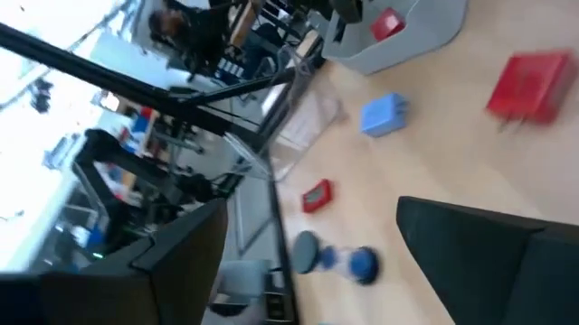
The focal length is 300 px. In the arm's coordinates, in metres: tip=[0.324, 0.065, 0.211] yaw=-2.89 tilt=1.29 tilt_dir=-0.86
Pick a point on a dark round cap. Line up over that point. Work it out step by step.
Dark round cap: at (306, 245)
Going straight down, the gripper lands at: (577, 299)
Gap right in the picture ~ -0.177 m
Gap up in the picture ~ 0.080 m
Picture right, in the arm's axes = (cos(yaw), sin(yaw)) = (cos(-2.89), sin(-2.89)) = (-0.969, -0.249)
Picture up, in the arm's axes = (-sin(yaw), cos(yaw)) = (0.249, -0.969)
Move = gap right * picture right + gap up * picture up = -0.177 * (-0.969, -0.249) + 0.080 * (0.249, -0.969) = (0.191, -0.033) m
Goal = tip + move = (0.324, 0.065) + (0.191, -0.033) = (0.515, 0.032) m
Length of the move = sqrt(0.191**2 + (-0.033)**2) = 0.194 m
Lined up already (within 0.02 m)? 0.194 >= 0.02, so no
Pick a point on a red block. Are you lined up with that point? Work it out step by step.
Red block: at (539, 73)
Going straight down, the gripper lands at: (577, 299)
Gap right in the picture ~ 0.067 m (as if seen from straight overhead; perspective puts the point's pixel left of the landing spot)
Gap up in the picture ~ 0.160 m
Picture right, in the arm's axes = (cos(yaw), sin(yaw)) = (cos(-2.89), sin(-2.89)) = (-0.969, -0.249)
Picture up, in the arm's axes = (-sin(yaw), cos(yaw)) = (0.249, -0.969)
Move = gap right * picture right + gap up * picture up = 0.067 * (-0.969, -0.249) + 0.160 * (0.249, -0.969) = (-0.025, -0.172) m
Goal = tip + move = (0.324, 0.065) + (-0.025, -0.172) = (0.299, -0.107) m
Length of the move = sqrt((-0.025)**2 + (-0.172)**2) = 0.174 m
Lined up (within 0.02 m)? 0.174 >= 0.02, so no
